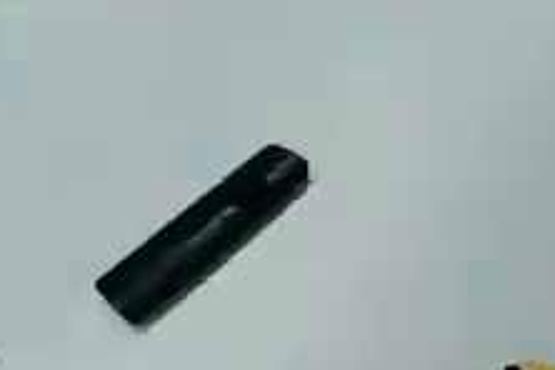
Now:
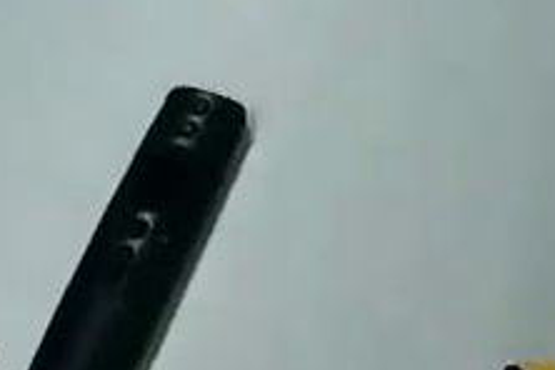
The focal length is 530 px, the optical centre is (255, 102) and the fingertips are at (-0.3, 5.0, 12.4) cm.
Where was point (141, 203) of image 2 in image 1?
[224, 200]
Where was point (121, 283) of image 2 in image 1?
[192, 240]
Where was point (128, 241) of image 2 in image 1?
[206, 219]
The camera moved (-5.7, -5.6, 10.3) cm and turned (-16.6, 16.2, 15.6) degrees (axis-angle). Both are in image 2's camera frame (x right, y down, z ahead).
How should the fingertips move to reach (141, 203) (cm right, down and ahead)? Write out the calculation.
Match in image 1: (224, 200)
Lens distortion: small
With the camera's turn undone = (224, 200) rotated by (16.6, -16.2, -15.6) degrees = (77, 73)
Disparity in y = 73 - 203 = -130 px
Pixels from centre = 73 - 102 = -29 px
Depth = (focal length × move down - pixels from centre × move ahead) / disparity = (530 × (-5.6) - (-29) × 10.3) / (-130) = (-2968 - (-298.7)) / (-130) = -2669.3 / (-130) = 20.5 cm
Right of the camera ≈ -4.6 cm
Down from the camera ≈ 4.0 cm
Offset = (right, down, depth) - fingertips = (-4.6, 4.0, 20.5) - (-0.3, 5.0, 12.4) = (-4.3, -1.0, 8.1) cm
Between the fingers? no
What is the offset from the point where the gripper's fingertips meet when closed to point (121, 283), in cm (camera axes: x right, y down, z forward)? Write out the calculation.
Match in image 1: (192, 240)
Lens distortion: large, but it mostly cancels out here
With the camera's turn undone = (192, 240) rotated by (16.6, -16.2, -15.6) degrees = (58, 121)
Disparity in y = 121 - 283 = -162 px
Pixels from centre = 121 - 102 = 19 px
Depth = (focal length × move down - pixels from centre × move ahead) / disparity = (530 × (-5.6) - 19 × 10.3) / (-162) = (-2968 - 195.7) / (-162) = -3163.7 / (-162) = 19.5 cm
Right of the camera ≈ -5.3 cm
Down from the camera ≈ 7.2 cm
Offset = (right, down, depth) - fingertips = (-5.3, 7.2, 19.5) - (-0.3, 5.0, 12.4) = (-5.0, 2.2, 7.1) cm
Between the fingers? no
